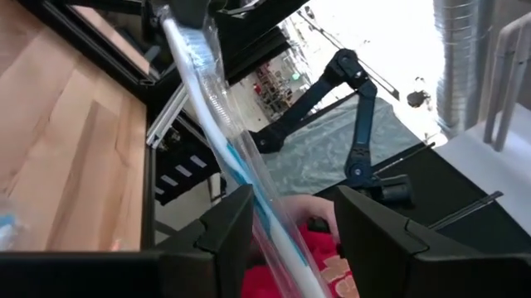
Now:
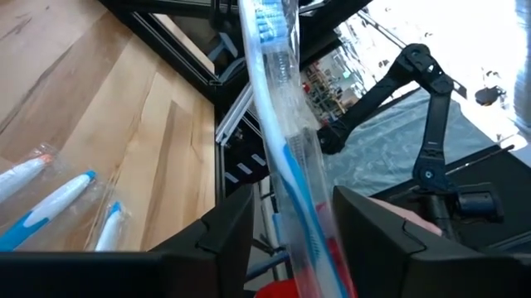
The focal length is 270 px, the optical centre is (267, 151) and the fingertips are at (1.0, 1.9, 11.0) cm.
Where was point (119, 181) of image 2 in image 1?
[14, 191]
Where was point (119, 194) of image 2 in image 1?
[12, 206]
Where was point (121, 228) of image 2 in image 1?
[13, 242]
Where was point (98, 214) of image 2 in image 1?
out of view
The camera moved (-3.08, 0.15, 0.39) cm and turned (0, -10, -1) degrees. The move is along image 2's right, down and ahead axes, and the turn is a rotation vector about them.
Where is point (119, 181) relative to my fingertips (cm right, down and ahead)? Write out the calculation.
Same point in image 1: (14, 191)
Lens distortion: small
Without the rotation = (14, 191) rotated by (0, 10, 1) degrees = (90, 182)
Shift in x = 90 − 119 = -29 px
Pixels from centre = 90 − 267 = -177 px
Depth = (focal length × move right − pixels from centre × move ahead) ÷ shift = (270 × (-3.08) − (-177) × 0.39) ÷ (-29) = (-831.6 − (-69.03)) ÷ (-29) = -762.57 ÷ (-29) = 26.3 cm
Right of the camera ≈ -14.6 cm
Down from the camera ≈ 3.0 cm
From the fingertips = (right, down, depth) − fingertips = (-14.6, 3.0, 26.3) − (1.0, 1.9, 11.0) = (-15.6, 1.1, 15.3) cm
Between the fingers? no
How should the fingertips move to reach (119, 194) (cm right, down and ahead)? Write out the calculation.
Same point in image 1: (12, 206)
Lens distortion: small
Without the rotation = (12, 206) rotated by (0, 10, 1) degrees = (88, 195)
Shift in x = 88 − 119 = -31 px
Pixels from centre = 88 − 267 = -179 px
Depth = (focal length × move right − pixels from centre × move ahead) ÷ shift = (270 × (-3.08) − (-179) × 0.39) ÷ (-31) = (-831.6 − (-69.81)) ÷ (-31) = -761.79 ÷ (-31) = 24.6 cm
Right of the camera ≈ -13.7 cm
Down from the camera ≈ 4.0 cm
From the fingertips = (right, down, depth) − fingertips = (-13.7, 4.0, 24.6) − (1.0, 1.9, 11.0) = (-14.7, 2.1, 13.6) cm
Between the fingers? no
